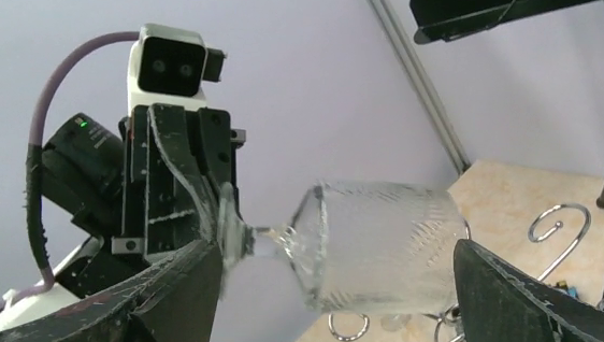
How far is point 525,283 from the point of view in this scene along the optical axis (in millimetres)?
100

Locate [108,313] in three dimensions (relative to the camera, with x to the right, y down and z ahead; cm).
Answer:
(-3.5, 2.6, 8.8)

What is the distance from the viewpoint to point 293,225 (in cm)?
22.7

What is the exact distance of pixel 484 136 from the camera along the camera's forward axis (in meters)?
1.006

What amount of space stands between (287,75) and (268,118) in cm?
9.2

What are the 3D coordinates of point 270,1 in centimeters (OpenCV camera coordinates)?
(-5.6, -31.2, 87.6)

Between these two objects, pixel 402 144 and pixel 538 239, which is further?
pixel 402 144

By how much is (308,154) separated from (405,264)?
0.745 m

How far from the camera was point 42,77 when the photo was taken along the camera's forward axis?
745mm

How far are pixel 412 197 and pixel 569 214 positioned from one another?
68.9 centimetres

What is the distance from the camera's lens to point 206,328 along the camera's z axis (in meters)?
0.135

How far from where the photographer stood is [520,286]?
97 millimetres

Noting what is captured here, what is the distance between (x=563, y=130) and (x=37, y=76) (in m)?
0.881

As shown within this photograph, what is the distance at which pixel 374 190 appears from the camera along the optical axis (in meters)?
0.228

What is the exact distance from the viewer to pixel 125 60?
2.578 ft

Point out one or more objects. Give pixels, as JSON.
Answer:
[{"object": "glass", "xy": [378, 257]}]

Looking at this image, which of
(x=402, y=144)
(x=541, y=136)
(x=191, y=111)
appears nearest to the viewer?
(x=191, y=111)

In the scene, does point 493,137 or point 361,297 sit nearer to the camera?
point 361,297
